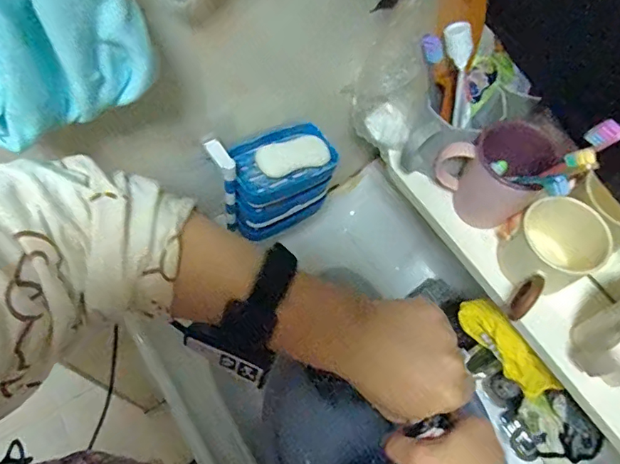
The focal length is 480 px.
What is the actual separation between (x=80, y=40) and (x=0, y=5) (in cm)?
4.4

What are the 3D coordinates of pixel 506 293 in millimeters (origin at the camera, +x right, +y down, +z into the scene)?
(218, 69, 544)

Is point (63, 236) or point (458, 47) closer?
point (63, 236)

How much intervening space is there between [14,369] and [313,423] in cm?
50.2

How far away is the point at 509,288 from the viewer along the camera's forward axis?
542 millimetres

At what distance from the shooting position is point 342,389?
0.691m

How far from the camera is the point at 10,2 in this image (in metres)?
0.247

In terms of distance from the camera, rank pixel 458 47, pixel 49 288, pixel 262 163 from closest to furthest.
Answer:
pixel 49 288 → pixel 458 47 → pixel 262 163

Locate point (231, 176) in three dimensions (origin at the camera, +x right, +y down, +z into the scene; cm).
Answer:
(-8.5, -6.0, 52.1)

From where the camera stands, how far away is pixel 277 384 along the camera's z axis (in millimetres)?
679

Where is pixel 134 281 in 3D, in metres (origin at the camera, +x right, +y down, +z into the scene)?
(-0.107, 0.030, 0.293)

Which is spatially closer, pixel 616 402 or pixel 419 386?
pixel 419 386

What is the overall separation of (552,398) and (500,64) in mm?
408

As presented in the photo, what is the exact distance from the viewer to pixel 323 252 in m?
0.822

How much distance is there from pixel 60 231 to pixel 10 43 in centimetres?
11.0

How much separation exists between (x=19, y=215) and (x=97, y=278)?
5.4 cm

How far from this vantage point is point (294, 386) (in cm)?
68.3

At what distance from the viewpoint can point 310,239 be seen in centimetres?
82.5

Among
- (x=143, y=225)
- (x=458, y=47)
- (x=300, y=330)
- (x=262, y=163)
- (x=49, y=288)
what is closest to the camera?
(x=49, y=288)

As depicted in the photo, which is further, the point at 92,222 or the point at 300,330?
the point at 300,330

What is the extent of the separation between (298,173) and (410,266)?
31.2cm

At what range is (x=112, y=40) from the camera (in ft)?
0.952

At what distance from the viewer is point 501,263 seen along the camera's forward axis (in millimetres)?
551
